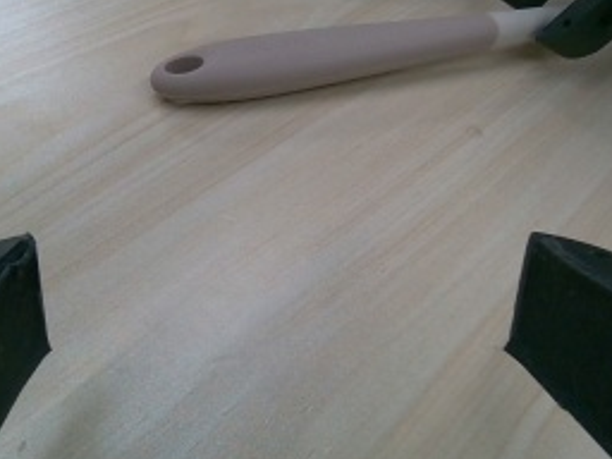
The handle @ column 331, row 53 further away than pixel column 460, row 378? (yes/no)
Yes

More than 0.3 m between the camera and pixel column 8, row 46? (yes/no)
No

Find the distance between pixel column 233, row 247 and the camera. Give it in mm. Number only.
147

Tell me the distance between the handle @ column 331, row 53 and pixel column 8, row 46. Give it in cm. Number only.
11.5

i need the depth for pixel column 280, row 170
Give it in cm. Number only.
16.6

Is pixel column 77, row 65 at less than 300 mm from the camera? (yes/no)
Yes

